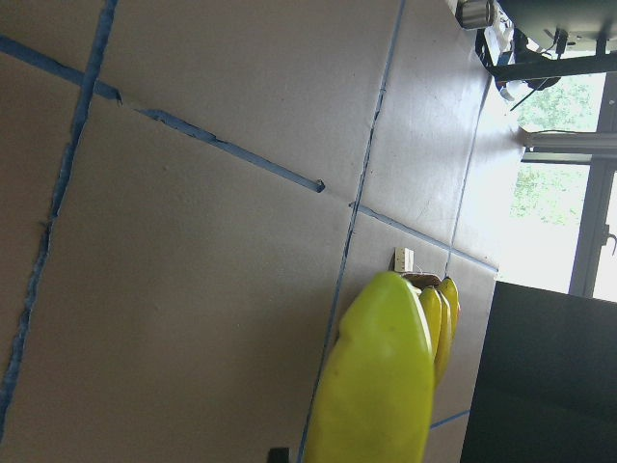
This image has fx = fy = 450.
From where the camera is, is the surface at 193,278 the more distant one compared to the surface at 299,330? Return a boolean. False
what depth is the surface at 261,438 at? 548 mm.
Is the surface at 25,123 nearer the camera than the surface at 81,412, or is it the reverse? The surface at 25,123.
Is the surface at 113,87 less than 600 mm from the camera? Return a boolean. True
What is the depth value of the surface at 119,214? 365 mm.
